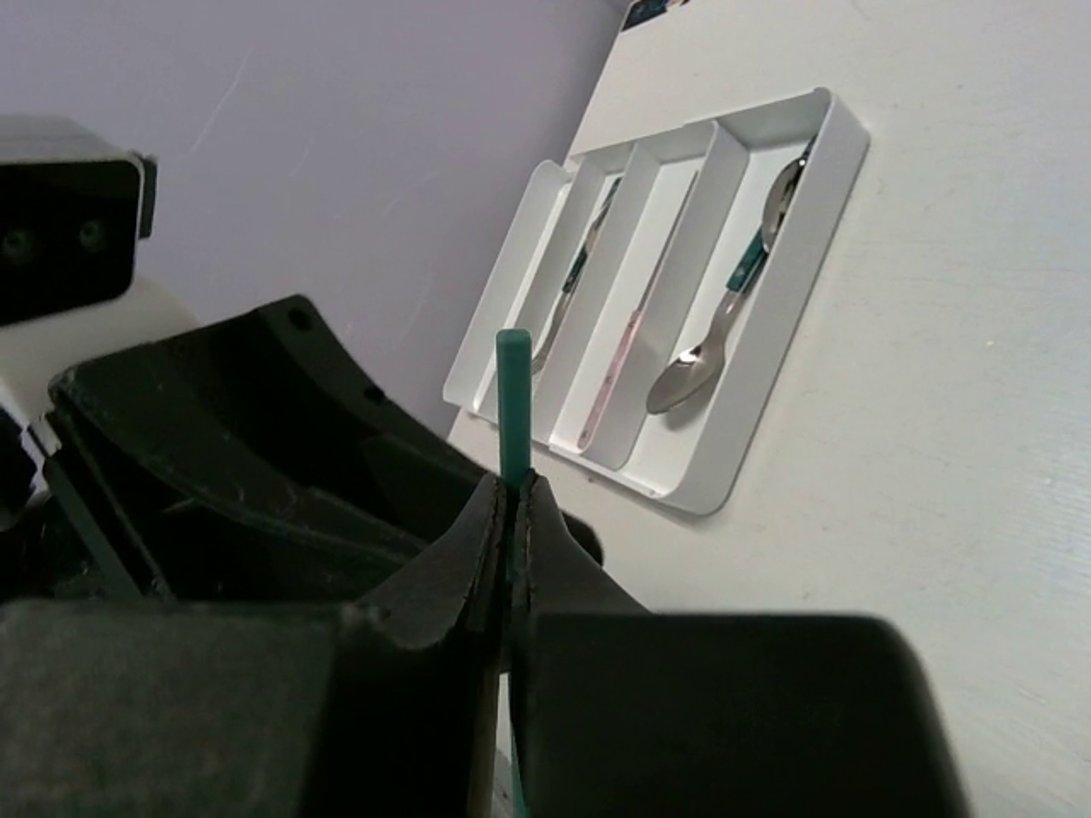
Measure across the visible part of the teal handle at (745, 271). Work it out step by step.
Actual size ≈ 3.5 cm
Edge pixels: (736, 289), (763, 242)
Apparent size = sqrt((763 - 736)^2 + (289 - 242)^2) = 54 px
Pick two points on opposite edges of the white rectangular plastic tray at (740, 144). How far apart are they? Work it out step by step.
Actual size ≈ 26.2 cm
Edge pixels: (577, 463), (717, 119)
Apparent size = sqrt((717 - 577)^2 + (463 - 119)^2) = 371 px
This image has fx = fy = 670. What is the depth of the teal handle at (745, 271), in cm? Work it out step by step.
Depth = focal length * actual size / apparent size = 670 * 3.5 / 54 = 43.4 cm
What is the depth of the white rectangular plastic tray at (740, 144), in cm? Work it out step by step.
Depth = focal length * actual size / apparent size = 670 * 26.2 / 371 = 47.3 cm
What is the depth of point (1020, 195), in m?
0.33
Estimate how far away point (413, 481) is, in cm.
19.0
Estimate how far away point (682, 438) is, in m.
0.45
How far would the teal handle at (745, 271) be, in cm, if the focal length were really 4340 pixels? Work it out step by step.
Depth = focal length * actual size / apparent size = 4340 * 3.5 / 54 = 281.3 cm
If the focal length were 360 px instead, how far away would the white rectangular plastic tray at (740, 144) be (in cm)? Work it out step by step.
Depth = focal length * actual size / apparent size = 360 * 26.2 / 371 = 25.4 cm
